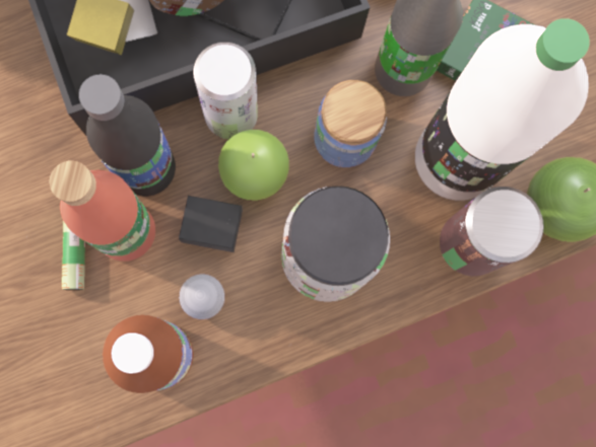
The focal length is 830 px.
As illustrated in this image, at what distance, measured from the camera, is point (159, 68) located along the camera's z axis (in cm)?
84.8

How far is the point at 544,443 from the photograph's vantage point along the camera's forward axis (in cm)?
144.9

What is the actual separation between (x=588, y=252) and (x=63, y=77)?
1.06m

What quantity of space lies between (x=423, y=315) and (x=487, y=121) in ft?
0.87

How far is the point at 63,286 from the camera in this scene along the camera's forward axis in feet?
2.60

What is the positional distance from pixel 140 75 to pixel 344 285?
1.069 ft

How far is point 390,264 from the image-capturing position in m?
0.83

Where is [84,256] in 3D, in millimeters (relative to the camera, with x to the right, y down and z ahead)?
(-207, 33, 807)

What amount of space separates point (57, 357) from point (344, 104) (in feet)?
1.20

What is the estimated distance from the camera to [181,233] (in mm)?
796

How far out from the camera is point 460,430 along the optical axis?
1.45 metres

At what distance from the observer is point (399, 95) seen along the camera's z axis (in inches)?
33.62

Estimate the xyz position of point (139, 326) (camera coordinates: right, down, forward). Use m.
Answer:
(-0.128, 0.084, 0.672)

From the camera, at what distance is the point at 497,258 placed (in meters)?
0.71
